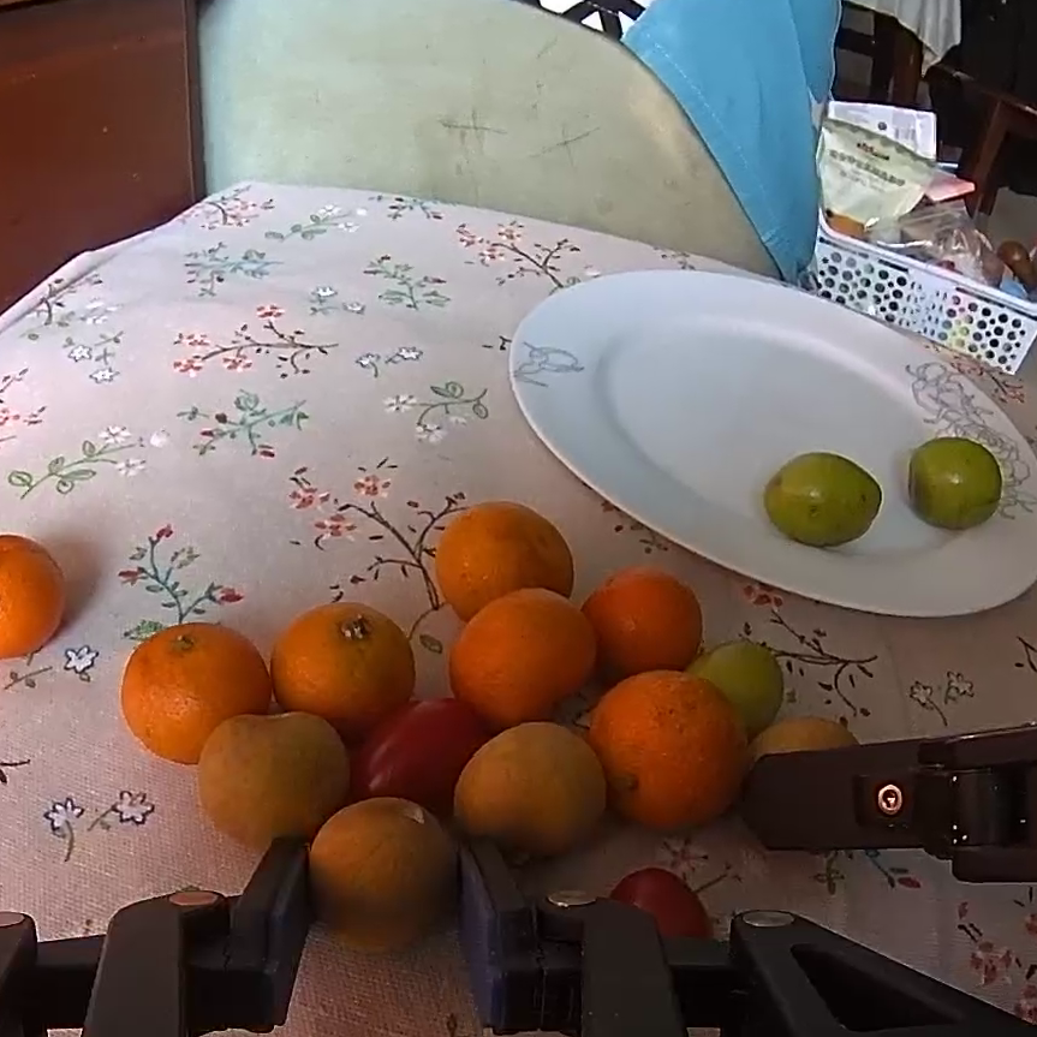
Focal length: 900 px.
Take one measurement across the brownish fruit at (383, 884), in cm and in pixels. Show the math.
Real size ~ 2.6 cm
Endpoints: (383, 798), (383, 948)
Size in the image = 948 - 798 = 150 px
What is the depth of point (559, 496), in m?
0.262
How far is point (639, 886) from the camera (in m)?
0.154
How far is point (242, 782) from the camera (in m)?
0.164
